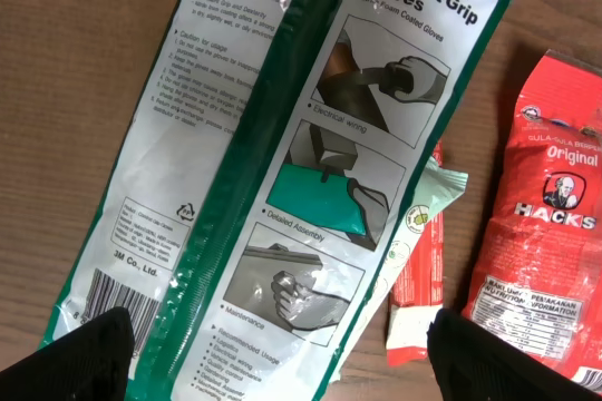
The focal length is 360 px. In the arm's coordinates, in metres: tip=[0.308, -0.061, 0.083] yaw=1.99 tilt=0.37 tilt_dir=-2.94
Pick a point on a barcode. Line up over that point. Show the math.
Barcode: at (110, 294)
Going straight down, the gripper lands at: (264, 270)
Offset right in the image: about -0.068 m
Offset up in the image: about -0.015 m
Image right, in the arm's axes = (cos(yaw), sin(yaw)) = (cos(1.99), sin(1.99)) = (-0.407, 0.913)
Image up, in the arm's axes = (-sin(yaw), cos(yaw)) = (-0.913, -0.407)
Move = offset right * image right + offset up * image up = -0.068 * (-0.407, 0.913) + (-0.015) * (-0.913, -0.407) = (0.041, -0.056) m
Target = tip + move = (0.308, -0.061) + (0.041, -0.056) = (0.349, -0.117) m
Length of the move = sqrt(0.041^2 + (-0.056)^2) = 0.069 m
Lined up already (within 0.02 m)? 0.069 >= 0.02, so no
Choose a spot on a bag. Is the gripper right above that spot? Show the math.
Bag: at (242, 230)
Going straight down, the gripper lands at: (264, 270)
Offset right in the image: about -0.009 m
Offset up in the image: about 0.017 m
Image right, in the arm's axes = (cos(yaw), sin(yaw)) = (cos(1.99), sin(1.99)) = (-0.407, 0.913)
Image up, in the arm's axes = (-sin(yaw), cos(yaw)) = (-0.913, -0.407)
Move = offset right * image right + offset up * image up = -0.009 * (-0.407, 0.913) + 0.017 * (-0.913, -0.407) = (-0.012, -0.015) m
Target = tip + move = (0.308, -0.061) + (-0.012, -0.015) = (0.296, -0.076) m
Length of the move = sqrt((-0.012)^2 + (-0.015)^2) = 0.019 m
Lined up (within 0.02 m)? 0.019 < 0.02, so yes
